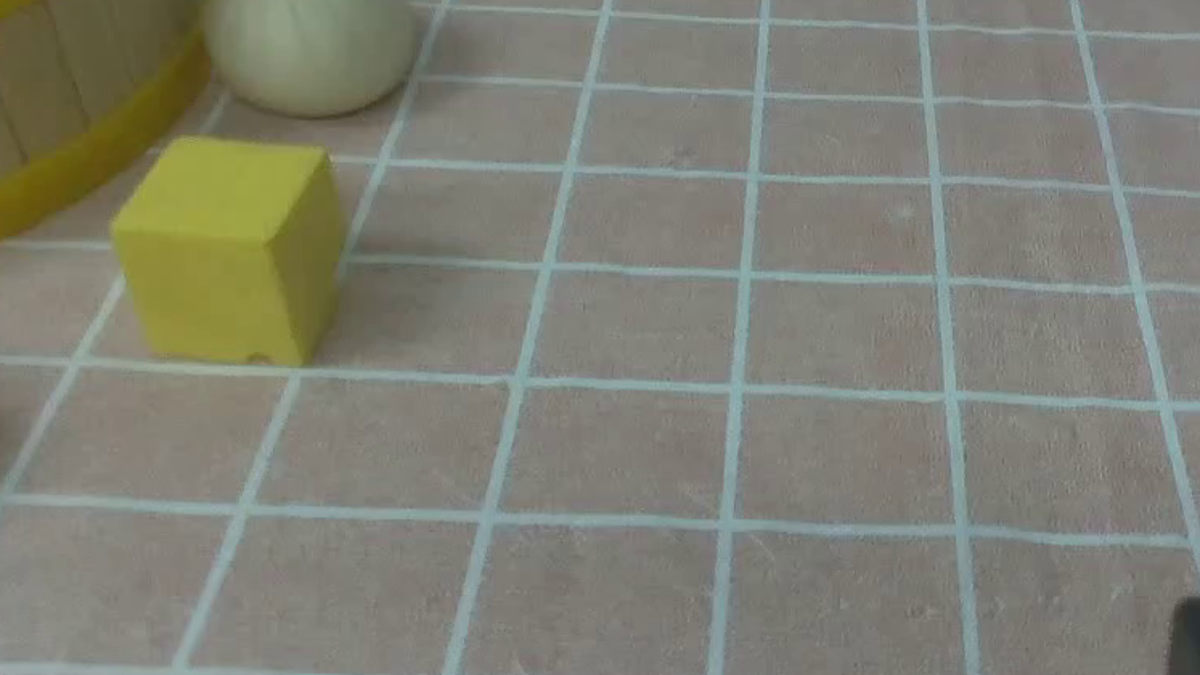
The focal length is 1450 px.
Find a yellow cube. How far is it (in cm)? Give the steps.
Pixel: (230, 227)
Endpoints: (115, 242), (337, 260)
Size in pixels = sqrt((337 - 115)**2 + (260 - 242)**2) = 223 px
True size ~ 4.7 cm
Distance from the camera = focal length * true size / size in pixels = 1450 * 4.7 / 223 = 30.6 cm
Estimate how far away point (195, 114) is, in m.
0.404
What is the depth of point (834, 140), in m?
0.402
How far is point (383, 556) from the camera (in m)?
0.289
